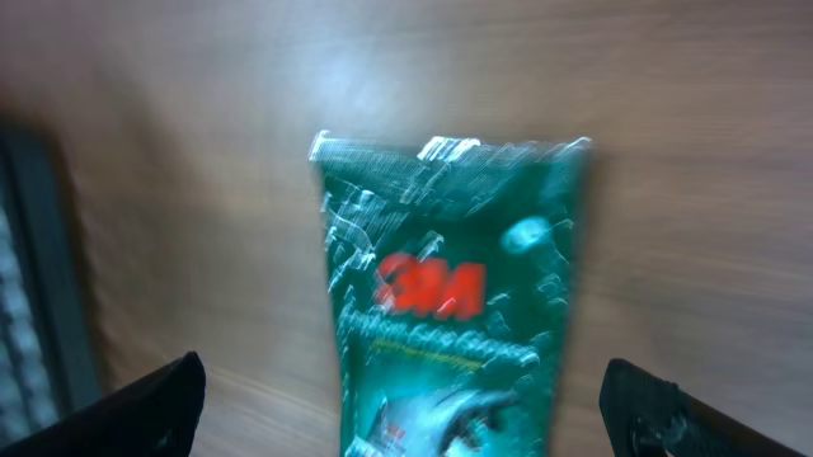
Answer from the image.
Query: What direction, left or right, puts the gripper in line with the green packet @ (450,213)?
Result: right
